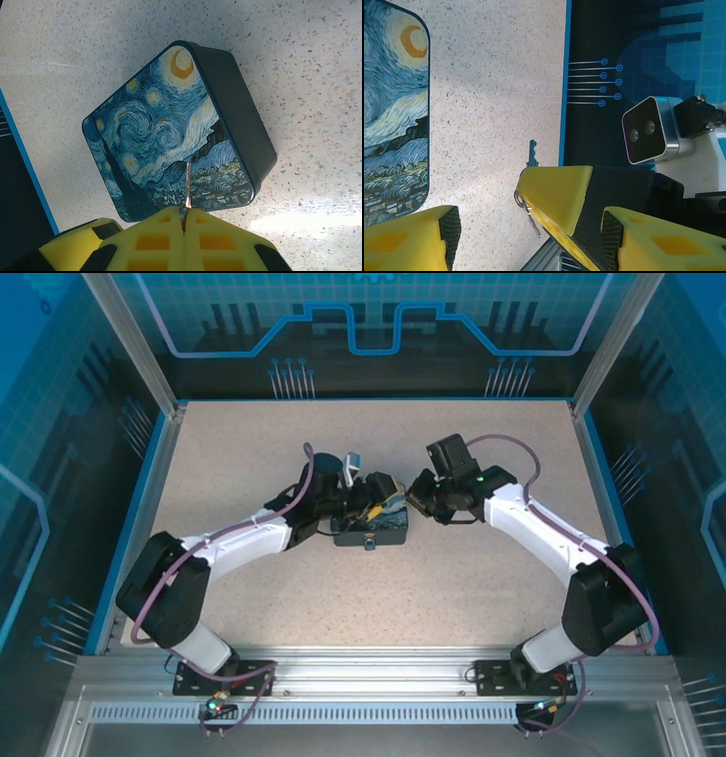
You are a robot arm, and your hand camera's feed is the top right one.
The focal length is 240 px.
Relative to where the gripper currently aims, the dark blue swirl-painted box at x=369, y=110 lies 8.7 centimetres to the left and 2.2 centimetres up.
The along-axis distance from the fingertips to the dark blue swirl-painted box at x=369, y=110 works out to 5.2 centimetres.
